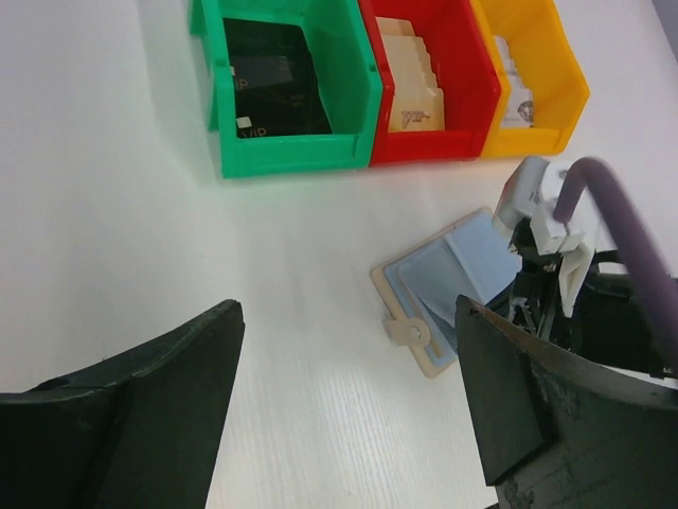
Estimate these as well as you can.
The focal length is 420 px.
Query: depth of the point at (x=435, y=99)
Options: 25.3 cm | 99.1 cm | 39.9 cm | 62.9 cm
Result: 39.9 cm
Query: How much distance separates the camera from the point at (x=315, y=296)?
Options: 21.1 cm | 32.6 cm | 50.4 cm | 77.7 cm
Result: 32.6 cm
Query: Tell me how far it is between the point at (x=283, y=386) and the point at (x=41, y=372).
Options: 15.1 cm | 8.6 cm | 26.3 cm
Result: 15.1 cm
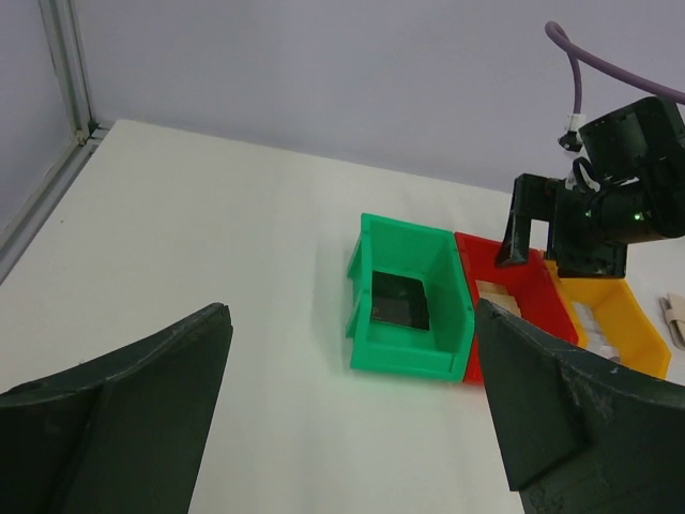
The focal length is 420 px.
Query: depth of the point at (x=573, y=29)
Options: 231.0 cm | 148.4 cm | 95.4 cm | 61.3 cm
Result: 61.3 cm
Query: How much distance separates the camera from the point at (x=487, y=424)?
Options: 95.9 cm | 64.3 cm | 43.2 cm
Result: 43.2 cm
Query: Tell me how far it is between the point at (x=228, y=454) and the point at (x=157, y=327).
Options: 21.4 cm | 10.4 cm | 14.9 cm
Result: 14.9 cm
